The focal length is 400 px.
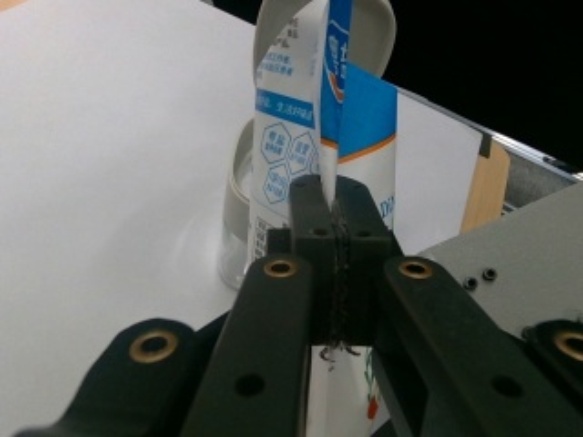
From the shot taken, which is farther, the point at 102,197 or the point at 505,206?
the point at 505,206

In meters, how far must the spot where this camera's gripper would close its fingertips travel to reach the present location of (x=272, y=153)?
0.051

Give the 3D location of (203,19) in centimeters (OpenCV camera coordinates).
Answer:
(-10.5, -23.8, 47.2)

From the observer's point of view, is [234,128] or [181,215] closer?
[181,215]

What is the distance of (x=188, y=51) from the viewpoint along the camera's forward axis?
0.430 metres

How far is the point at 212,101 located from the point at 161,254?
0.582 ft

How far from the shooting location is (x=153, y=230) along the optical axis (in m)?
0.298

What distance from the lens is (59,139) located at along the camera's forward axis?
32.8 centimetres

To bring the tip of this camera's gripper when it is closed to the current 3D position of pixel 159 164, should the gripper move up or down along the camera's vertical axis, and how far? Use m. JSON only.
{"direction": "up", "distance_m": 0.047}

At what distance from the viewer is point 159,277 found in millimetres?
278

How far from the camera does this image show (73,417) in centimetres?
4.9

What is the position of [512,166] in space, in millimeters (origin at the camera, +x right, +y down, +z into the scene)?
(813, -191, 1431)

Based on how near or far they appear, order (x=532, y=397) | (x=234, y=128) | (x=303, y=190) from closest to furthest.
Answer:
(x=532, y=397) → (x=303, y=190) → (x=234, y=128)

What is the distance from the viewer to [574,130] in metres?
1.197

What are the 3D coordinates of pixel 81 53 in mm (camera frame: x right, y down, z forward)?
(-209, -164, 393)

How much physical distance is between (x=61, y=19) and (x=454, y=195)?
0.447 metres

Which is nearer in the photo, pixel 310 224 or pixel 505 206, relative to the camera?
pixel 310 224

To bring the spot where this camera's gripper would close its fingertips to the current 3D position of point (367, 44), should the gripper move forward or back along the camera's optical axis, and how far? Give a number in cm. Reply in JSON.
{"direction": "forward", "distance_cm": 10.6}

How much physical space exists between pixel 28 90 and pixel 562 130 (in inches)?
54.76

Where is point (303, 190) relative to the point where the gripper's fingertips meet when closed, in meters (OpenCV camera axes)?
(-0.009, -0.010, 0.003)

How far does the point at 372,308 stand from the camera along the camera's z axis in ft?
0.288

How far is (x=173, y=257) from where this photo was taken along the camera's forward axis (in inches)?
11.36

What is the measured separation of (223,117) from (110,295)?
198 mm

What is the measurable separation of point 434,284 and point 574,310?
7.9cm

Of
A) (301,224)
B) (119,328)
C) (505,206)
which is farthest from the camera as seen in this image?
(505,206)

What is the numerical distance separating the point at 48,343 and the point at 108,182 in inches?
5.00

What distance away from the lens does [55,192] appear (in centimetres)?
30.0
